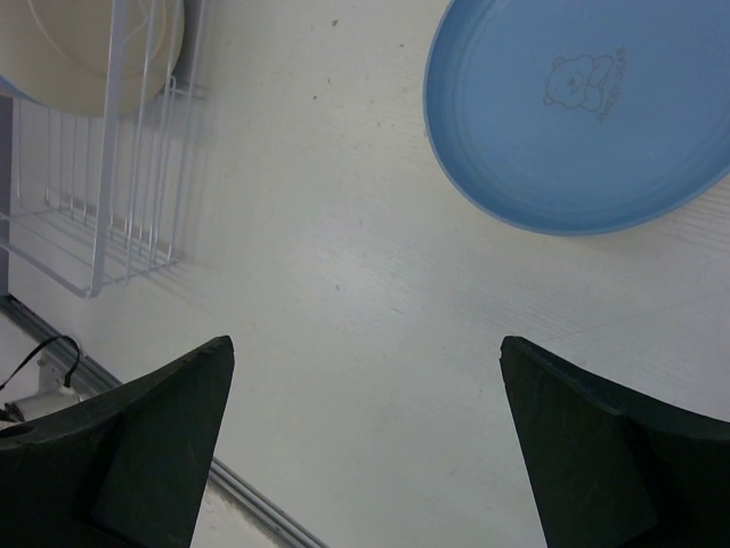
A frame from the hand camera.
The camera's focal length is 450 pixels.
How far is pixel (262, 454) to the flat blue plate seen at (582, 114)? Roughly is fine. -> Approximately 45 centimetres
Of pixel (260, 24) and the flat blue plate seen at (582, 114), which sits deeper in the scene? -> Pixel (260, 24)
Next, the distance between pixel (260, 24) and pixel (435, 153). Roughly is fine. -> Approximately 25 centimetres
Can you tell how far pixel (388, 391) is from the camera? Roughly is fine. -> Approximately 40 centimetres
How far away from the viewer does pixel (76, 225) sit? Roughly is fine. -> Approximately 62 centimetres
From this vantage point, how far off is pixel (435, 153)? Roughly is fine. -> Approximately 31 centimetres
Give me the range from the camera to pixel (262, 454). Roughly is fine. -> Approximately 49 centimetres
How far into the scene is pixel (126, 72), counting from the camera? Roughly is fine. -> Approximately 40 centimetres
